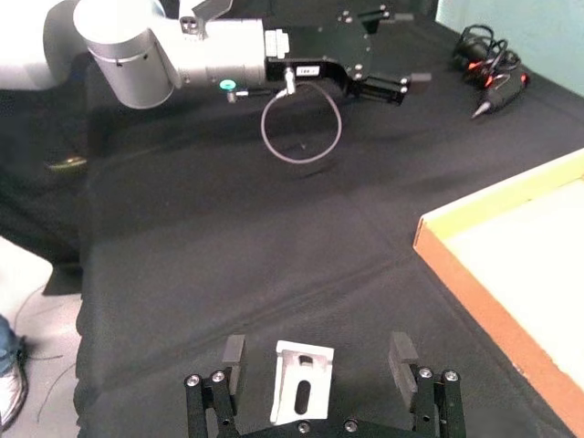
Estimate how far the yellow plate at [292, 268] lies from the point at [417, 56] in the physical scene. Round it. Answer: No yellow plate in view.
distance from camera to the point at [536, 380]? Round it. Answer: 23 cm.
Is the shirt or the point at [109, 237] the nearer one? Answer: No shirt visible.
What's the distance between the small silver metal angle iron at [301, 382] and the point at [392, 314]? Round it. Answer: 9 cm.
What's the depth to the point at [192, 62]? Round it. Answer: 31 cm.
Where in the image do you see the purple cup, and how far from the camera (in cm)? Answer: Not in the image.
